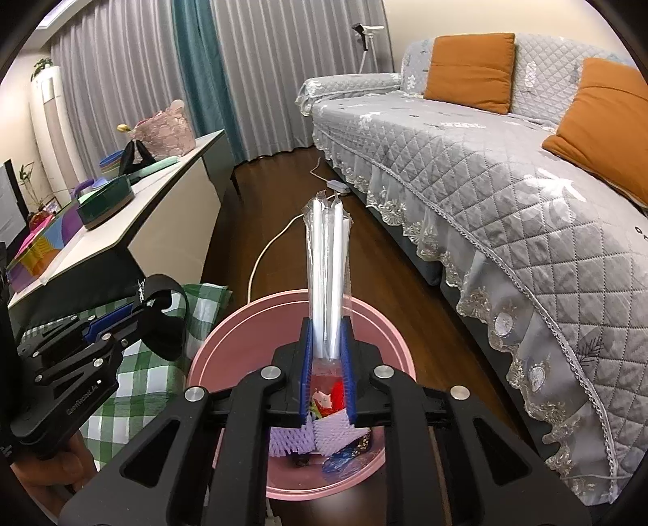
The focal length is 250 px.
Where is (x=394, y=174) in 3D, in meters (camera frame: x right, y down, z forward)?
(0.172, -0.223, 0.562)

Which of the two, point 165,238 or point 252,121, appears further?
point 252,121

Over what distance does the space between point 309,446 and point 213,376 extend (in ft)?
0.582

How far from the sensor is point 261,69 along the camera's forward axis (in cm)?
147.1

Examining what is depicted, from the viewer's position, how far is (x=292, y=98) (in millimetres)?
1681

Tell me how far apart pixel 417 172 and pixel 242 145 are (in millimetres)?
1834

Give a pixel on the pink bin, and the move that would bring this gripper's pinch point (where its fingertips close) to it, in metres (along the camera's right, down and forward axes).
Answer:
(242,323), offset (-0.108, 0.041, 0.182)

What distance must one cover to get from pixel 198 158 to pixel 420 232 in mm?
687

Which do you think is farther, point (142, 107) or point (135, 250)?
point (142, 107)

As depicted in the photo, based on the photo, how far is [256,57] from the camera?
4.571 ft

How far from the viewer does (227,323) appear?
11.72 inches

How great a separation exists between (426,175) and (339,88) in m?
1.260

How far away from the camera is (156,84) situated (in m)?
1.256

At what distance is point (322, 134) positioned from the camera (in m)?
1.210

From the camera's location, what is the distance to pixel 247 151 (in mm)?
1889

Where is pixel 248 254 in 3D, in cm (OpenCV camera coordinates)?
(-27.8, -4.0, 89.0)

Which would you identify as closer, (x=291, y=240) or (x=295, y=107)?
(x=291, y=240)

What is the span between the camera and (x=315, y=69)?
156.3 cm
